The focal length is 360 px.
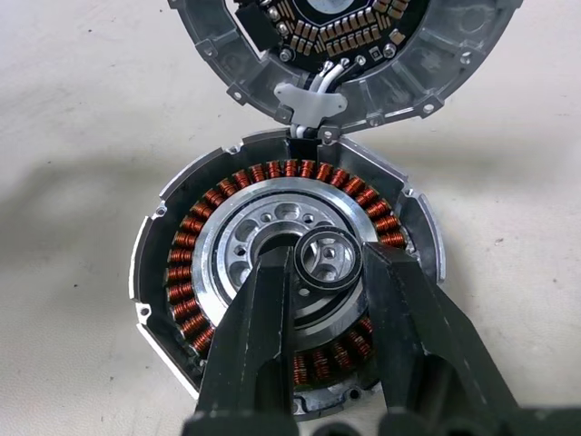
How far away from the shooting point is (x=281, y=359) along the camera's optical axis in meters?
0.062

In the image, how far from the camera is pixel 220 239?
4.62 inches

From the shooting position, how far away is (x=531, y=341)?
116 millimetres

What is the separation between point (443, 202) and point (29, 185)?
0.186 meters

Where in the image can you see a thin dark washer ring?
(303,273)

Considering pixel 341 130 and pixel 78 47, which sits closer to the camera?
pixel 341 130

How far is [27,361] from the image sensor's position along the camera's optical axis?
12.6cm

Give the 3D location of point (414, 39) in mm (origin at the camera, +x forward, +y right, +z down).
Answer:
(95, 35, -50)

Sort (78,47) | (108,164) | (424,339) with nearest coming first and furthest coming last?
(424,339) → (108,164) → (78,47)

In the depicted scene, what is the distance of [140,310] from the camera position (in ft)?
0.341

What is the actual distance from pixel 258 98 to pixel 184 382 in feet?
0.299

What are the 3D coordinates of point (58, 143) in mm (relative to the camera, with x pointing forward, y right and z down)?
(175, -116, -39)

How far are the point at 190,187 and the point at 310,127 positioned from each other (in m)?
0.047

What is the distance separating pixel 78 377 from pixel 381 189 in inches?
4.91

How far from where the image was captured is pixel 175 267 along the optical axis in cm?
11.6

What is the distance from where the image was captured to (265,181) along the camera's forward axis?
125mm

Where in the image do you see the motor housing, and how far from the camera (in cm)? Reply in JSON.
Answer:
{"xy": [181, 273], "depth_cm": 11.5}

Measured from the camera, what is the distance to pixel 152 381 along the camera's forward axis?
11.9 centimetres

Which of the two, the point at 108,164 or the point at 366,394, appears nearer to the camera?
the point at 366,394
